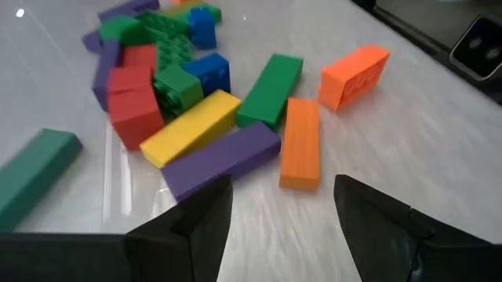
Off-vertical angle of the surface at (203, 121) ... 87°
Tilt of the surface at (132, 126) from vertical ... 4°
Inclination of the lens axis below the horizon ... 49°
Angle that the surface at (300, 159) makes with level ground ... 1°
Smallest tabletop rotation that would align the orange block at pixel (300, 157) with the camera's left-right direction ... 81°
